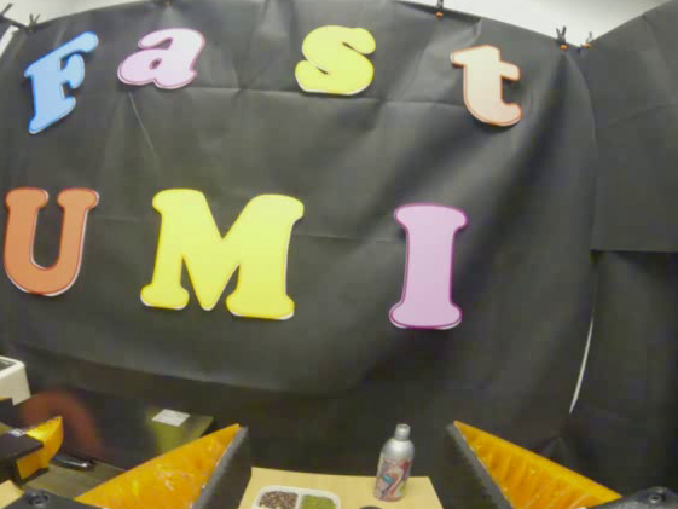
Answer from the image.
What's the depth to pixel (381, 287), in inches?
It's 30.9 inches away.
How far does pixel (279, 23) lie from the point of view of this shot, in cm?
Maybe 84.9 centimeters.
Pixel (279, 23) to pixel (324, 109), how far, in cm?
Approximately 35.6 centimeters.
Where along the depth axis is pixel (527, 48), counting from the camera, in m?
Depth: 0.846 meters.
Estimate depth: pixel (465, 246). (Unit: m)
I'd say 0.787 meters.
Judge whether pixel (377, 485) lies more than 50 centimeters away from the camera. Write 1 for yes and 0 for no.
1
